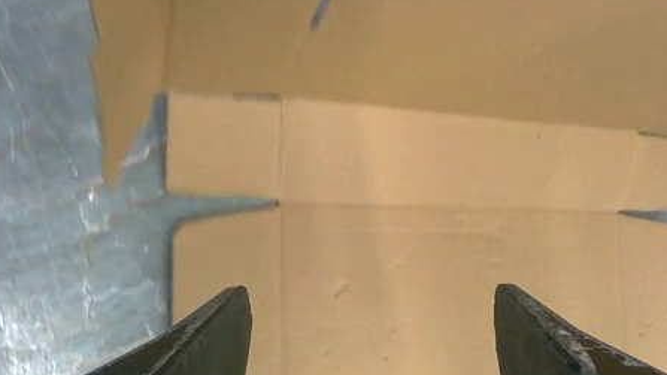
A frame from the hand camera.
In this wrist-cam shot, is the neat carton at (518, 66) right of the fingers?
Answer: yes
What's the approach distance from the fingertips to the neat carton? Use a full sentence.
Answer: In the gripper's forward direction, the gap from the tips to the neat carton measures 19.3 cm.
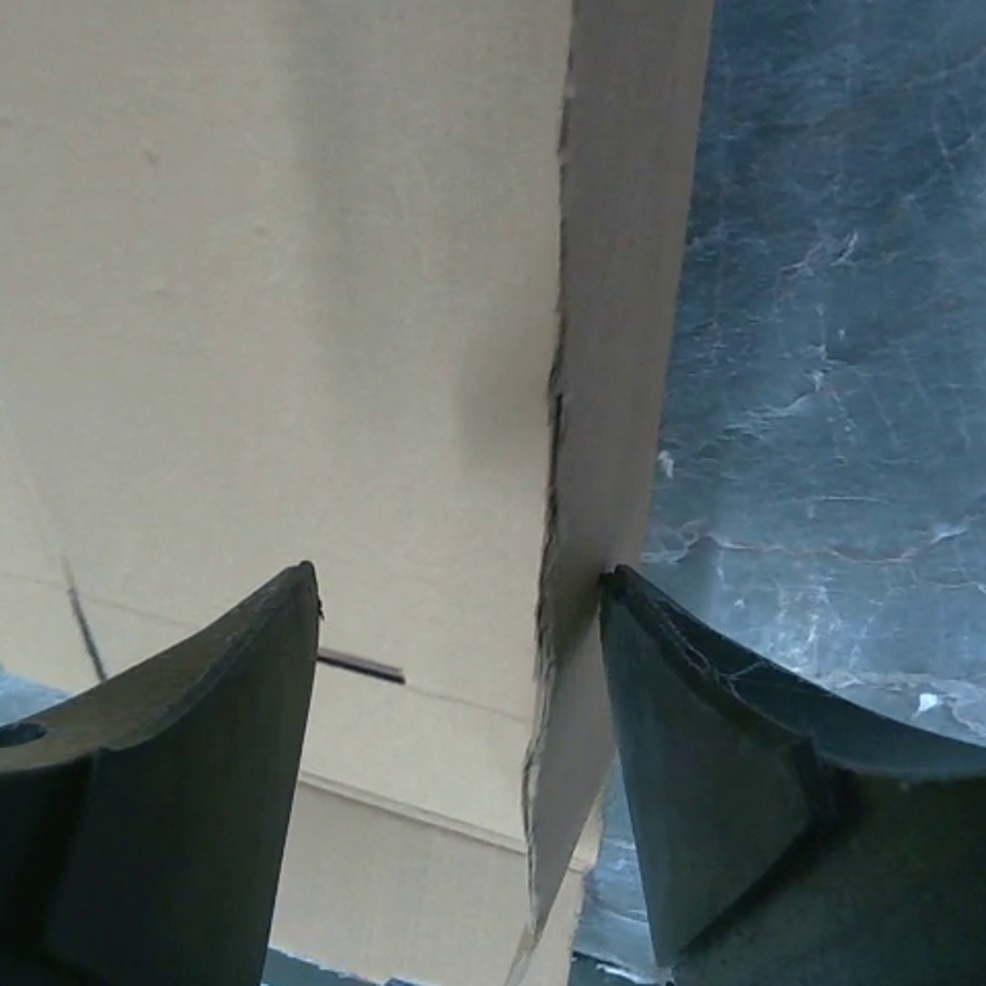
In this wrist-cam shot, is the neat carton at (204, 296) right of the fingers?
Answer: no
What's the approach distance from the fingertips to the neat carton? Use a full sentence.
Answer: In the gripper's forward direction, the gap from the tips to the neat carton measures 6.9 cm.
